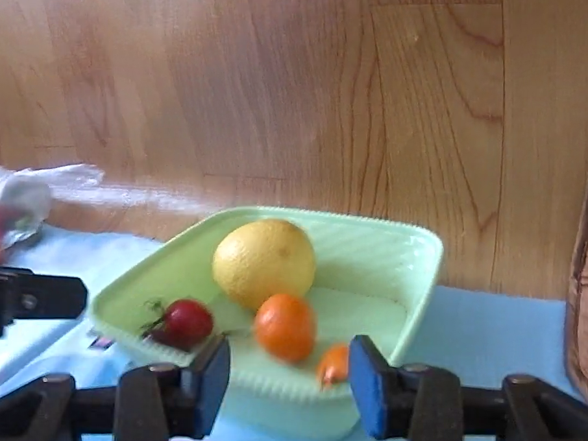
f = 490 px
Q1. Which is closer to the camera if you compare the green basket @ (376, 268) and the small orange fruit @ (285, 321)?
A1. The small orange fruit

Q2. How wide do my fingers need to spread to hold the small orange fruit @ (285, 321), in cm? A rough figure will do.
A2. ~4 centimeters

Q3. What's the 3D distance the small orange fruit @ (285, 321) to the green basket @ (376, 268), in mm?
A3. ~92 millimeters

